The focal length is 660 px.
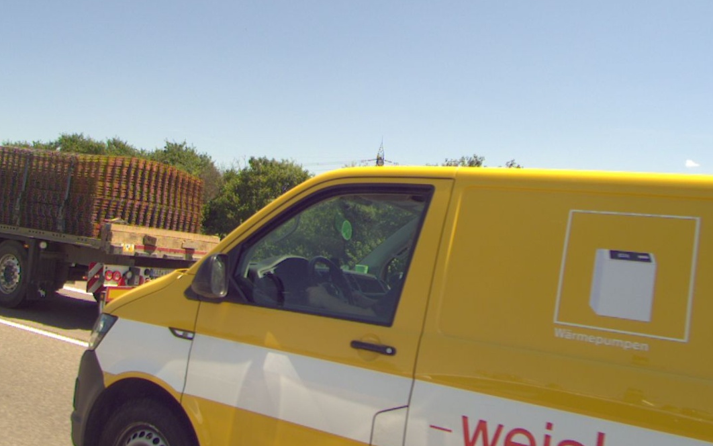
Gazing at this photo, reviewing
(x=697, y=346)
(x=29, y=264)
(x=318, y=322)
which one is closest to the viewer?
(x=697, y=346)

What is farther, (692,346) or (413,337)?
(413,337)

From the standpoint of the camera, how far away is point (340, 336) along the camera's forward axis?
8.93 feet

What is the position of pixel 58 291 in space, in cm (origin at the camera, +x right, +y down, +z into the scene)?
(-435, 95, 936)

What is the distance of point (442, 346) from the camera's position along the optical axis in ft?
8.31

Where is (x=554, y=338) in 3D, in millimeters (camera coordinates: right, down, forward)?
(826, 469, 2834)

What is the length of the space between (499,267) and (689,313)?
1.92 metres

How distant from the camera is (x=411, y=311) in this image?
102 inches

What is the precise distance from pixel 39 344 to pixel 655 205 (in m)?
7.16

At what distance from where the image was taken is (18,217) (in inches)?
394

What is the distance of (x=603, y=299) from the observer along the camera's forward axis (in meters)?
2.29

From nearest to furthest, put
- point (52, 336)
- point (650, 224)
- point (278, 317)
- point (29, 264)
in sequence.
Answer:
point (650, 224) < point (278, 317) < point (52, 336) < point (29, 264)

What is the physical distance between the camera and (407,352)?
257 centimetres

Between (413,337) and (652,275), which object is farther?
(413,337)

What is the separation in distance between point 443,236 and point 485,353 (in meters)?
0.48

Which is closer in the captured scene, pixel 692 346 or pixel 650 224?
pixel 692 346

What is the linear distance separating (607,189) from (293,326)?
1359 millimetres

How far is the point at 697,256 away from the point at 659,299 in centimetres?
18

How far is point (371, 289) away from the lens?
8.87ft

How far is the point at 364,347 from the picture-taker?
2.67 metres

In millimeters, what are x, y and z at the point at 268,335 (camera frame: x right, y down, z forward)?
(-397, 487, 2939)

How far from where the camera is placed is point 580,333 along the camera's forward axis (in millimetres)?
2515

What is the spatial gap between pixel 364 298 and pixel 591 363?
89 centimetres
